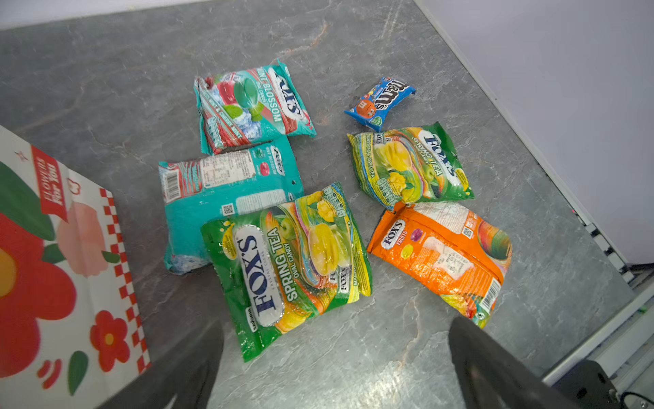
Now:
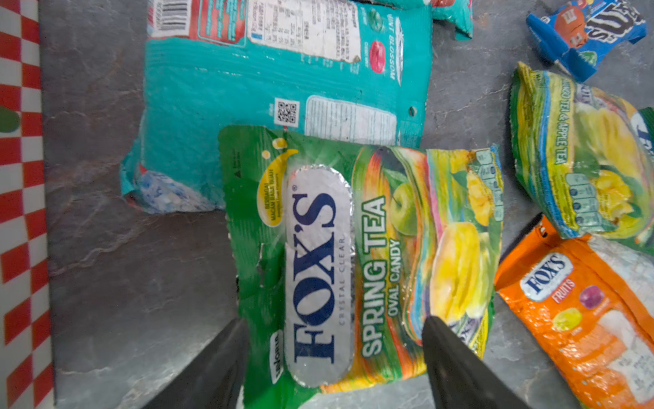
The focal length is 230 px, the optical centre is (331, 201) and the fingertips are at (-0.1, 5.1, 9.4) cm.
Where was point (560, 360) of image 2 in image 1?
[414, 275]
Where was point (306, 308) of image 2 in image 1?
[255, 287]
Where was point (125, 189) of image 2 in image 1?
[168, 267]
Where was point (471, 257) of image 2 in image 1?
[329, 238]
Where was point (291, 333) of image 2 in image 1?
[253, 302]
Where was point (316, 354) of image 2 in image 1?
[266, 307]
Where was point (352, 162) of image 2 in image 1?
[258, 219]
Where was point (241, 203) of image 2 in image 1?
[216, 253]
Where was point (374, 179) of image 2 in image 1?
[270, 222]
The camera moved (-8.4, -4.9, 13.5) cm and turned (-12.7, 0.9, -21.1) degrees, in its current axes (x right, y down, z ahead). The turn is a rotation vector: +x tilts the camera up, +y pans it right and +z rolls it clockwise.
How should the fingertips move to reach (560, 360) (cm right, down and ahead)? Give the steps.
Same point in image 1: (414, 275)
Lens distortion: small
Corrected for the turn = (414, 275) rotated by (12.7, -0.9, 21.1) degrees = (384, 245)
Shift in x = 384 − 560 = -176 px
Pixels from centre = 384 − 331 = 53 px
Depth = (focal length × move right − pixels from centre × move ahead) / shift = (230 × (-8.4) − 53 × 13.5) / (-176) = (-1932 − 715.5) / (-176) = -2647.5 / (-176) = 15.0 cm
Right of the camera ≈ 15.0 cm
Down from the camera ≈ 9.7 cm
Offset = (right, down, depth) − fingertips = (15.0, 9.7, 15.0) − (-0.1, 5.1, 9.4) = (15.1, 4.6, 5.6) cm
If I closed now, would that point be between the fingertips? no
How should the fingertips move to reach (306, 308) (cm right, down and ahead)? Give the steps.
Same point in image 1: (255, 287)
Lens distortion: small
Corrected for the turn = (255, 287) rotated by (12.7, -0.9, 21.1) degrees = (238, 202)
Shift in y = 202 − 308 = -106 px
Pixels from centre = 202 − 201 = 1 px
Depth = (focal length × move down − pixels from centre × move ahead) / shift = (230 × (-4.9) − 1 × 13.5) / (-106) = (-1127 − 13.5) / (-106) = -1140.5 / (-106) = 10.8 cm
Right of the camera ≈ -1.1 cm
Down from the camera ≈ 4.7 cm
Offset = (right, down, depth) − fingertips = (-1.1, 4.7, 10.8) − (-0.1, 5.1, 9.4) = (-1.0, -0.4, 1.4) cm
If I closed now, would that point be between the fingertips? maybe
